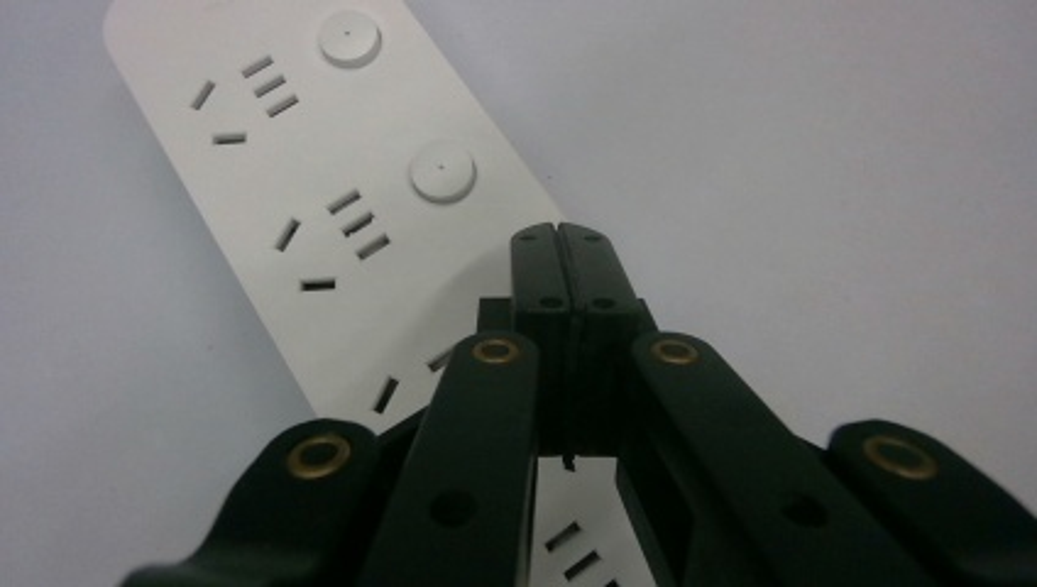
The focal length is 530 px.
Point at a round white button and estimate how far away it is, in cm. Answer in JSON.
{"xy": [350, 35], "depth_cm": 13.0}
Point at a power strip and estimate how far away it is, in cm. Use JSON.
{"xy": [360, 184], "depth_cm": 12.3}
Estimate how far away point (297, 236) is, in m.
0.120
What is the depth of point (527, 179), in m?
0.123
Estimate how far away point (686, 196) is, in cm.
15.3
